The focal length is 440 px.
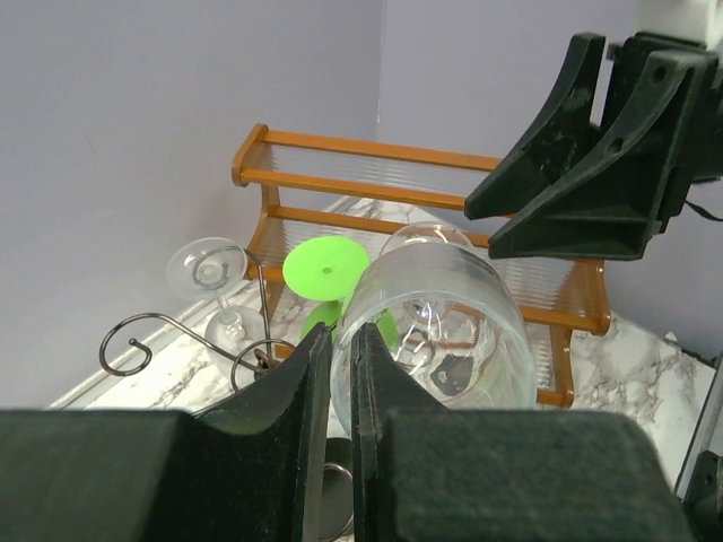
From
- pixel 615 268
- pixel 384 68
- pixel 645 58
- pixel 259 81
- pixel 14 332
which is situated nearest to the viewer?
pixel 645 58

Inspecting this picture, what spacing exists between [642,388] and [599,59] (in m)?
0.604

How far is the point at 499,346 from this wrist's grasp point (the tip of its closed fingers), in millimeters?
63

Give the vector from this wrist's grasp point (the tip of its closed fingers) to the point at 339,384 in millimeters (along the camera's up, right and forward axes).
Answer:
(-18, -2, 2)

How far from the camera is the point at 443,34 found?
0.739 m

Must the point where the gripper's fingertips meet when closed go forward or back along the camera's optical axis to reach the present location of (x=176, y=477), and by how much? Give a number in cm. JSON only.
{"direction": "back", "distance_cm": 11.3}

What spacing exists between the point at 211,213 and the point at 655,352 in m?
0.761

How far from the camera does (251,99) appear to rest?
65.6 centimetres

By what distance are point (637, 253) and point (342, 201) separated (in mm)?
751

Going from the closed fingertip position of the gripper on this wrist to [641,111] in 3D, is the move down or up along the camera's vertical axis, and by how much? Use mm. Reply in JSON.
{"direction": "up", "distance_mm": 95}

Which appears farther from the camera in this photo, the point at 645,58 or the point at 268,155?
the point at 268,155

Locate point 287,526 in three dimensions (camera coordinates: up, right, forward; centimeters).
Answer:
(-4.1, -1.3, 7.1)

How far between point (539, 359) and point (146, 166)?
0.645 meters

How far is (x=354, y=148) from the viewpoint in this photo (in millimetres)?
578

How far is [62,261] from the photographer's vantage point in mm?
555

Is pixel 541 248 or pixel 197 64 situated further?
pixel 197 64

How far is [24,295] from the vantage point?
53.7 cm

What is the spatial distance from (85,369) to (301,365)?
70.8 cm

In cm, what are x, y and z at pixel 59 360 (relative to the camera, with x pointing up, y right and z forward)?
(-11.9, -43.6, 62.3)

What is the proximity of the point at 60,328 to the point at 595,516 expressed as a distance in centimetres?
71.8

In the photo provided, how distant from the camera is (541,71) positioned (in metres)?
0.677

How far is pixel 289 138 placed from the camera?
1.934 feet

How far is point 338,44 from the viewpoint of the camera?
0.737 metres

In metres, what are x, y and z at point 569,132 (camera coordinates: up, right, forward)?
(0.088, 0.124, 0.267)

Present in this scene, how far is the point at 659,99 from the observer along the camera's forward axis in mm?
194

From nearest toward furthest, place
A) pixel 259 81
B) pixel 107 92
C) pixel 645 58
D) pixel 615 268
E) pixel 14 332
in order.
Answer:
1. pixel 645 58
2. pixel 107 92
3. pixel 14 332
4. pixel 259 81
5. pixel 615 268

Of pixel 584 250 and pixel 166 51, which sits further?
pixel 166 51
